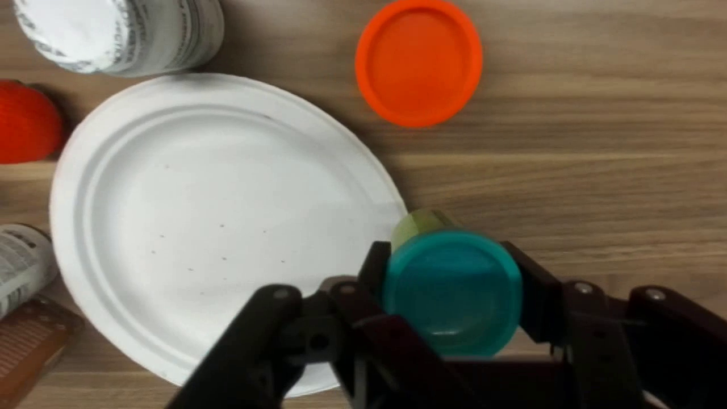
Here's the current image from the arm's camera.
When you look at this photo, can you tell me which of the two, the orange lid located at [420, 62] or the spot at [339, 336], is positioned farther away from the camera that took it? orange lid located at [420, 62]
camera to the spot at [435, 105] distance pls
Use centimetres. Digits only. 17.7
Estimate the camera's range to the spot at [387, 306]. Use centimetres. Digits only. 11.5
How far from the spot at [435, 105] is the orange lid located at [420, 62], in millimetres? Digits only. 19
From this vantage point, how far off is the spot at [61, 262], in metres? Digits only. 0.256
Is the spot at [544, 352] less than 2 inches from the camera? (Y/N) N.
